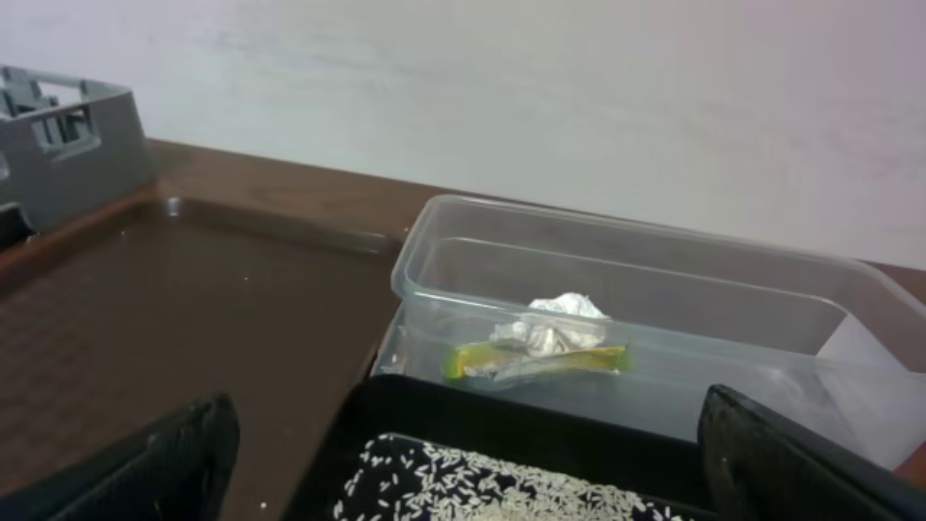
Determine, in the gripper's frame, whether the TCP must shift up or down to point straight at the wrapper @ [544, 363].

Down

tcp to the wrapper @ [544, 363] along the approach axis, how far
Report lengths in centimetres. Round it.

17 centimetres

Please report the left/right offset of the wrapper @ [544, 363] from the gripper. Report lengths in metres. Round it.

Right by 0.05 metres

